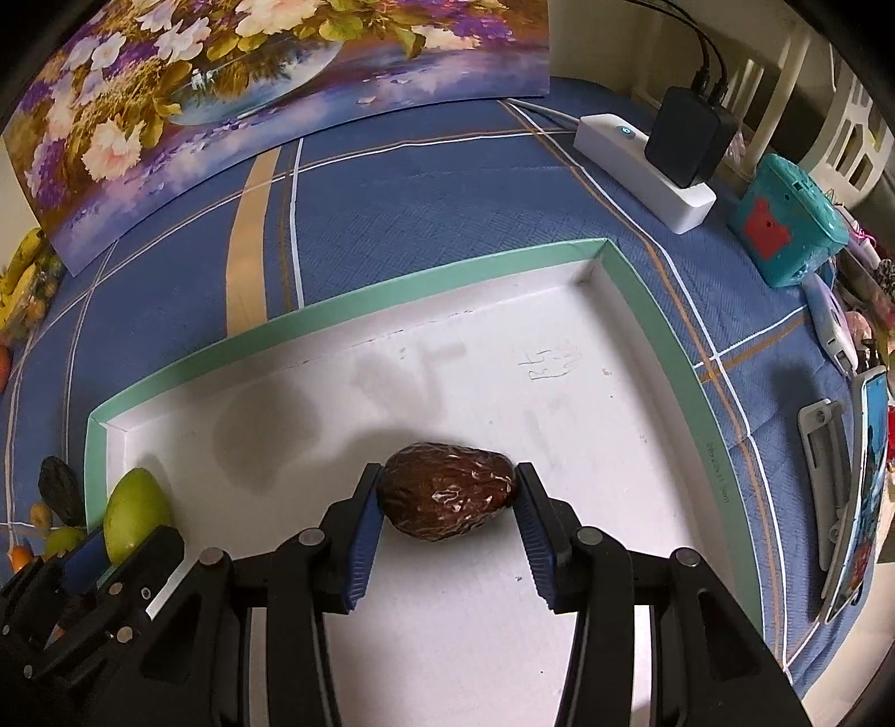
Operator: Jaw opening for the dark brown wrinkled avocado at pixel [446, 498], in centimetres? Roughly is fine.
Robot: Just about 4 cm.
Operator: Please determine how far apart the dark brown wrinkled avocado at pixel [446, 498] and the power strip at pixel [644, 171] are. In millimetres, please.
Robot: They're about 240 mm apart.
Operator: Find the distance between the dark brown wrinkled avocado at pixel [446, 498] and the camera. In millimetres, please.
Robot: Its depth is about 97 mm.
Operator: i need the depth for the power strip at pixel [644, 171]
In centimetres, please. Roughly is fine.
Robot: It's roughly 17 cm from the lens.
